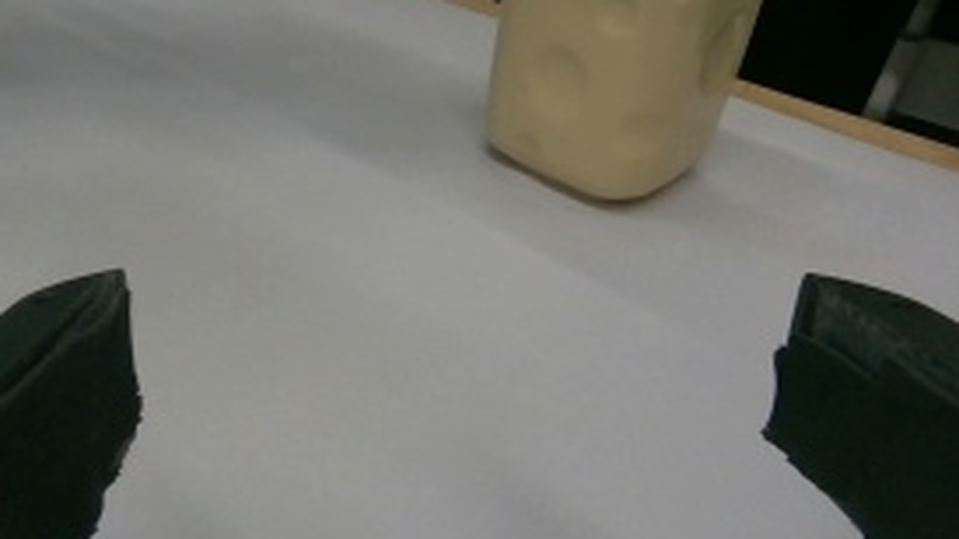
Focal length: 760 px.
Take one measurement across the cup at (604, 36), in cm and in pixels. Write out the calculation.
Real size ≈ 9.9 cm
Edge pixels: (500, 16), (740, 64)
Size in pixels = sqrt((740 - 500)^2 + (64 - 16)^2) = 245 px
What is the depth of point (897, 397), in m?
0.074
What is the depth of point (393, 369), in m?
0.227
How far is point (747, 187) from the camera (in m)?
0.344
